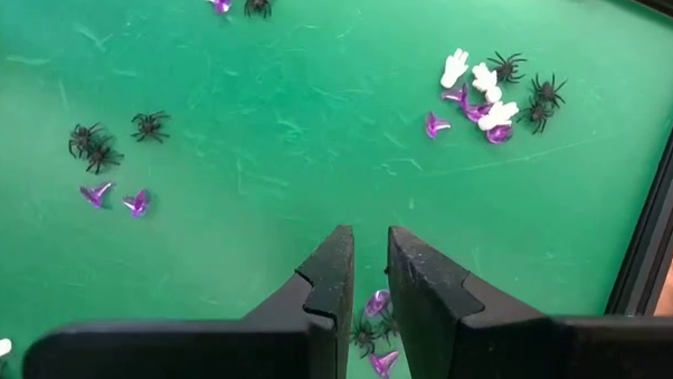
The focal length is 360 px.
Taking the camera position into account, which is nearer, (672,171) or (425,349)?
(425,349)

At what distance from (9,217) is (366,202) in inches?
11.44

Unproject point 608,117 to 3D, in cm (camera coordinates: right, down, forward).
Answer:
(24.0, -6.3, 31.3)

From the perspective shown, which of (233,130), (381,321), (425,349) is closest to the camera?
(425,349)

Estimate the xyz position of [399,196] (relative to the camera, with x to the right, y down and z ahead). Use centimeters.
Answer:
(5.2, 0.5, 30.1)

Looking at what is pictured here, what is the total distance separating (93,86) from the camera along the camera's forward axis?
31.7cm

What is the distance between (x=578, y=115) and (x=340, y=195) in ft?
0.725

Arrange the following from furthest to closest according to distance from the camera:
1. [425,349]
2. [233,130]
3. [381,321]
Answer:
[233,130] → [381,321] → [425,349]

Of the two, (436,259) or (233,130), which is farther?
(233,130)

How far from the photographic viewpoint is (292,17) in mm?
328

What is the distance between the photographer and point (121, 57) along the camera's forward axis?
322mm

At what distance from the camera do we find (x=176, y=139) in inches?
12.16

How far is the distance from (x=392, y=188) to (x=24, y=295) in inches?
11.96

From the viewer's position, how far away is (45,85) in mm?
317

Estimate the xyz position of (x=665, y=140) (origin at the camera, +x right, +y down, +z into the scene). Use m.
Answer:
(0.288, -0.043, 0.310)

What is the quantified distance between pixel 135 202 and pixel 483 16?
13.62 inches

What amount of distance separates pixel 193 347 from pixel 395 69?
0.317 meters

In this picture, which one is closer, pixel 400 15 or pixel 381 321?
pixel 381 321

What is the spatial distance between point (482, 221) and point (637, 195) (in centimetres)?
13.8

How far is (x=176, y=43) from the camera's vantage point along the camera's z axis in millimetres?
324

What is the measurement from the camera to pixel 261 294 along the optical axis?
0.288m

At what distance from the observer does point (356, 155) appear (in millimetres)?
307

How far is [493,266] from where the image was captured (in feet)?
0.959
